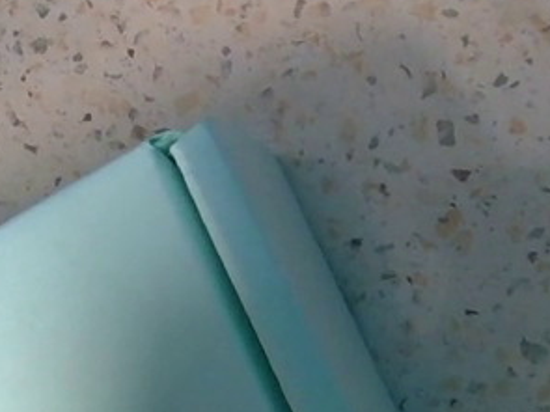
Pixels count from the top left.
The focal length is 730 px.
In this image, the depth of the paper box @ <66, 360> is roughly 4 in.
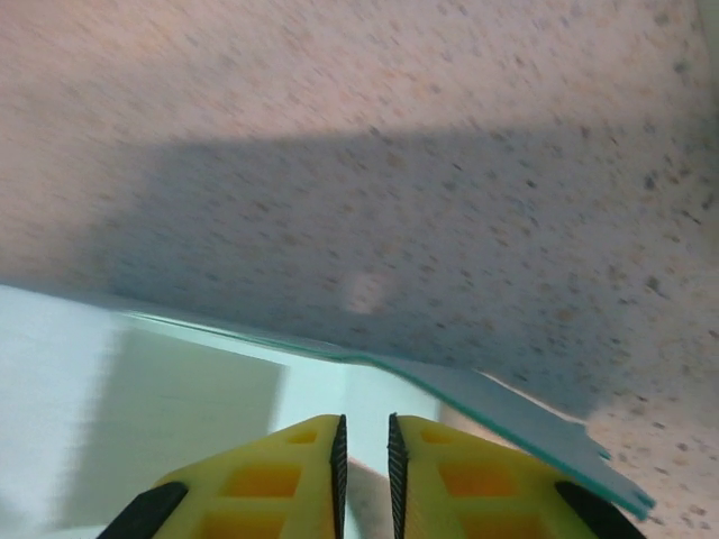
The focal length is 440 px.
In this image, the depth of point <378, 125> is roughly 7 in.
